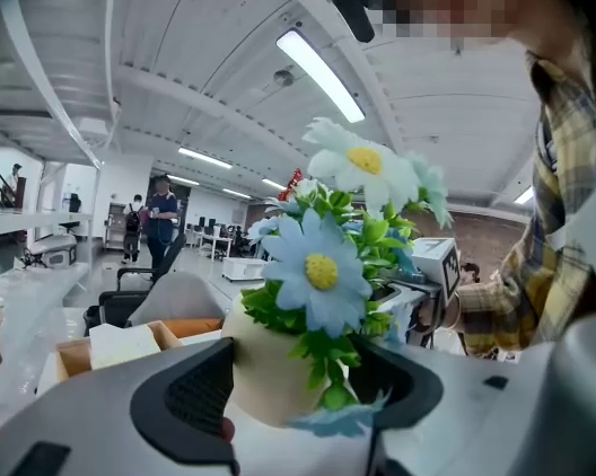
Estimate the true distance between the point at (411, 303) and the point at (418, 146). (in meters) 3.3 m
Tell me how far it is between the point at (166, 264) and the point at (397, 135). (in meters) 3.1 m
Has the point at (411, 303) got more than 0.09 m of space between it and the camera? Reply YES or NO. YES
